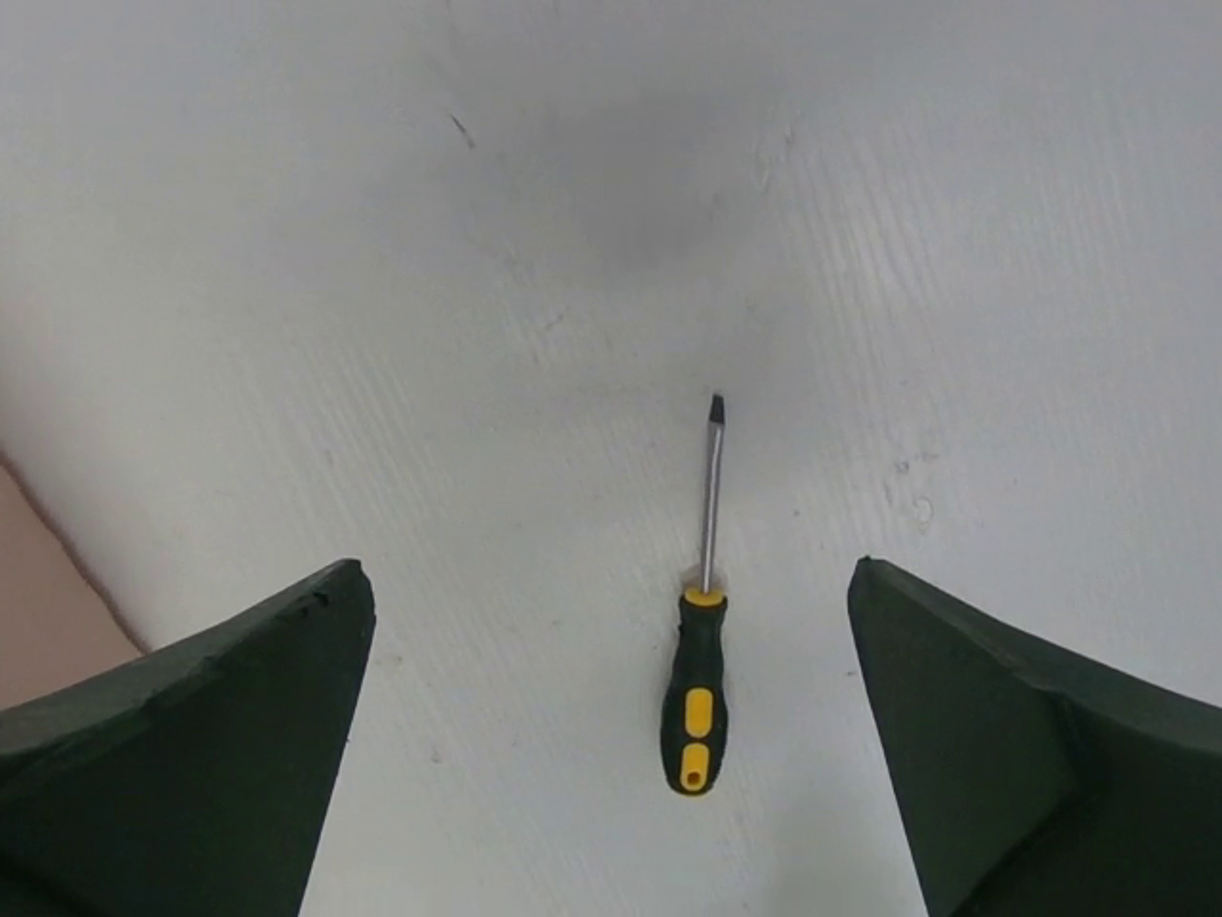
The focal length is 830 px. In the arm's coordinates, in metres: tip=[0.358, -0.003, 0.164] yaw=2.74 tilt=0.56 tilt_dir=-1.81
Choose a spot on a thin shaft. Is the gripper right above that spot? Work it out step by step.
Thin shaft: pixel (716, 411)
Spot straight below the gripper: (661, 379)
Error right in the image ≈ 0.020 m
Error up in the image ≈ -0.010 m
Image right, in the arm's axes = (cos(yaw), sin(yaw)) = (cos(2.74), sin(2.74)) = (-0.920, 0.391)
Image up, in the arm's axes = (-sin(yaw), cos(yaw)) = (-0.391, -0.920)
Move = error right × image right + error up × image up = 0.020 × (-0.920, 0.391) + (-0.010) × (-0.391, -0.920) = (-0.014, 0.017) m
Target = tip + move = (0.358, -0.003) + (-0.014, 0.017) = (0.344, 0.014) m
Length of the move = √((-0.014)² + 0.017²) = 0.022 m
Lined up (within 0.02 m)? 0.022 ≥ 0.02, so no
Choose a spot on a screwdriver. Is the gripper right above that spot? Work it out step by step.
Screwdriver: pixel (694, 698)
Spot straight below the gripper: (661, 379)
Error right in the image ≈ 0.014 m
Error up in the image ≈ -0.116 m
Image right, in the arm's axes = (cos(yaw), sin(yaw)) = (cos(2.74), sin(2.74)) = (-0.920, 0.391)
Image up, in the arm's axes = (-sin(yaw), cos(yaw)) = (-0.391, -0.920)
Move = error right × image right + error up × image up = 0.014 × (-0.920, 0.391) + (-0.116) × (-0.391, -0.920) = (0.032, 0.112) m
Target = tip + move = (0.358, -0.003) + (0.032, 0.112) = (0.390, 0.109) m
Length of the move = √(0.032² + 0.112²) = 0.116 m
Lined up (within 0.02 m)? 0.116 ≥ 0.02, so no
